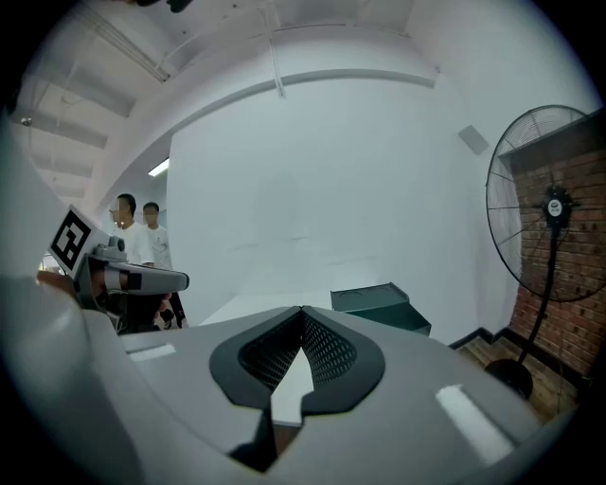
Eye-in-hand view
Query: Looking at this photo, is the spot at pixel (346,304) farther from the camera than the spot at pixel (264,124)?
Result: no
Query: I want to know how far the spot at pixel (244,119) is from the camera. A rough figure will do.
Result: 740 mm or so.
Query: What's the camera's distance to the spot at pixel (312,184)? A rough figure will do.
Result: I'd estimate 710 mm.
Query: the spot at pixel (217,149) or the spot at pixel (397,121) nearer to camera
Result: The spot at pixel (397,121) is closer.
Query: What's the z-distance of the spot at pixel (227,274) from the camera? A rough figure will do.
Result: Roughly 793 mm.
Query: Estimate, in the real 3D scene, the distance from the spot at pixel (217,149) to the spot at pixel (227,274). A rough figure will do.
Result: About 818 mm apart.
